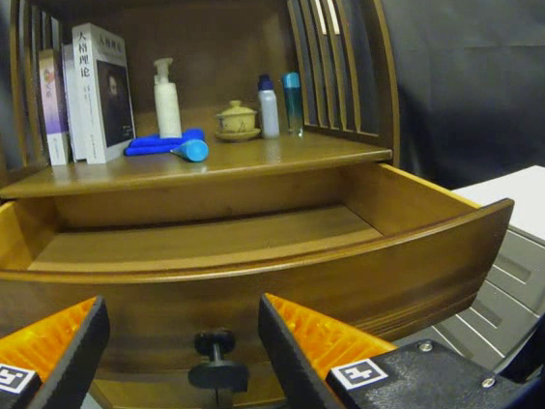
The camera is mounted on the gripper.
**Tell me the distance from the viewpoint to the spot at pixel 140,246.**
From the lens, the spot at pixel 140,246 is about 40.6 centimeters away.

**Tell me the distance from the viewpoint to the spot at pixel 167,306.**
From the lens, the spot at pixel 167,306 is about 16.2 centimeters away.

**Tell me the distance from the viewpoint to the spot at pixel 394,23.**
From the lens, the spot at pixel 394,23 is about 98.7 centimeters away.

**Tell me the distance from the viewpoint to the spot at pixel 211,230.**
From the lens, the spot at pixel 211,230 is about 46.4 centimeters away.

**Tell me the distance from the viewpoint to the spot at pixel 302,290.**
From the lens, the spot at pixel 302,290 is about 18.0 centimeters away.

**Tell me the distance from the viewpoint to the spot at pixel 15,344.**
From the lens, the spot at pixel 15,344 is about 8.0 centimeters away.

